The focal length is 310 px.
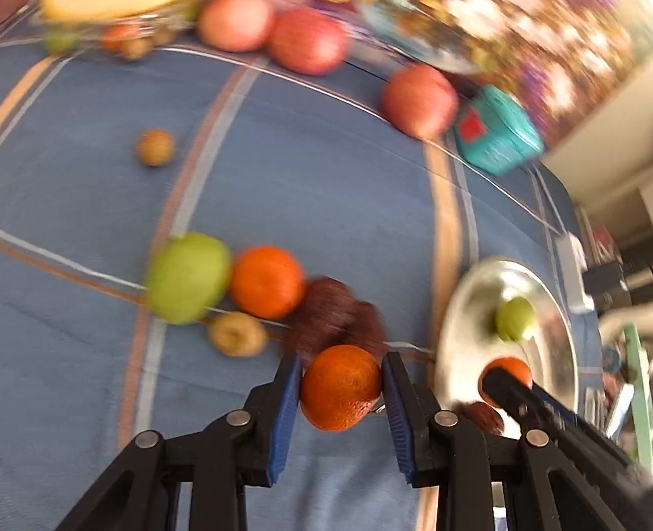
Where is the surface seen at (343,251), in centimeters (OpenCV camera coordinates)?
(1.1, -1.0, 21.2)

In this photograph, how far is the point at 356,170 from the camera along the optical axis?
241 mm

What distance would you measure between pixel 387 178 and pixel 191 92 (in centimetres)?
18.2

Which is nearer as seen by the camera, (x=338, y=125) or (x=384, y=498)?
(x=384, y=498)

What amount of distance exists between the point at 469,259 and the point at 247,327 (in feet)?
0.666

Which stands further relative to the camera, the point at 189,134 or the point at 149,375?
the point at 189,134

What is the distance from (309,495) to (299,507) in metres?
0.011

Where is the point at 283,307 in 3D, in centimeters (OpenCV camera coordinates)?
(-2.3, 2.2, 16.4)

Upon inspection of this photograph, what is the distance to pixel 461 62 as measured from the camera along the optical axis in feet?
0.942

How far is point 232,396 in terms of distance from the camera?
156 millimetres

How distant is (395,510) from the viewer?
0.161 m

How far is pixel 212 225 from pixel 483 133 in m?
0.302

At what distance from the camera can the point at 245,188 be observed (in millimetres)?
199

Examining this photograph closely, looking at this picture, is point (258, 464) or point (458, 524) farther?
point (258, 464)

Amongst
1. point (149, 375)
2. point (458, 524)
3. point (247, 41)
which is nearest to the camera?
point (458, 524)

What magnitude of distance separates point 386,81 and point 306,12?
14.1cm

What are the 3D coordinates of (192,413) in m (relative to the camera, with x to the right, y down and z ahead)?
(-0.074, 0.080, 0.143)

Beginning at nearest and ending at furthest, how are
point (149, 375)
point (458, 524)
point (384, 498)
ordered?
1. point (458, 524)
2. point (149, 375)
3. point (384, 498)

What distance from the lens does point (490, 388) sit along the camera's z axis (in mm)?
142

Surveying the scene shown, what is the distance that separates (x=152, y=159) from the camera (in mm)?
170

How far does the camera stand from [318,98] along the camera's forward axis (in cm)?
25.8

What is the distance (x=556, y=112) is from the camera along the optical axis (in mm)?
308

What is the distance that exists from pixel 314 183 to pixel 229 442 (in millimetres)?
188
